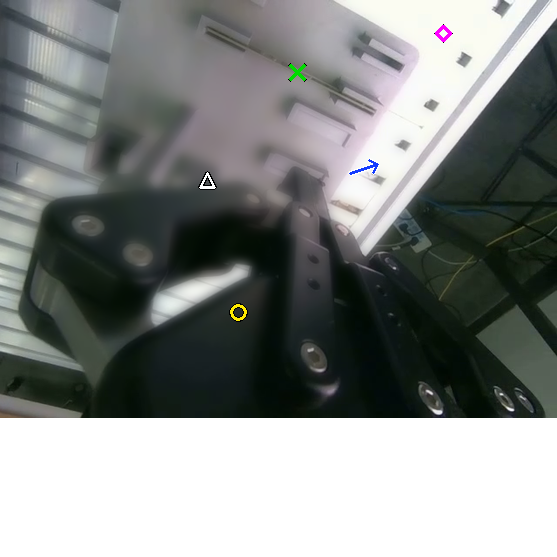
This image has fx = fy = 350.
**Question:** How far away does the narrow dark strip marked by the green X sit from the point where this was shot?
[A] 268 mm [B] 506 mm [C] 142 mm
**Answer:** [A]

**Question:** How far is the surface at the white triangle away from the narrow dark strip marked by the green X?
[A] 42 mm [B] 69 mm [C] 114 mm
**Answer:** [C]

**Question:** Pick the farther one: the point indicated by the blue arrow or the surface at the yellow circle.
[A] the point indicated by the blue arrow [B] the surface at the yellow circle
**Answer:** [A]

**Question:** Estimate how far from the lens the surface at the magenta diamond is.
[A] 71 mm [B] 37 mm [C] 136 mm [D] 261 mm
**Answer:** [D]

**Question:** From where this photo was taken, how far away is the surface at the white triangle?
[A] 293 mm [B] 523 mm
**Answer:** [A]

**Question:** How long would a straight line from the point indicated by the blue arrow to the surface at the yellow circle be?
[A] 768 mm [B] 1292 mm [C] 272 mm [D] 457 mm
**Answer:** [C]

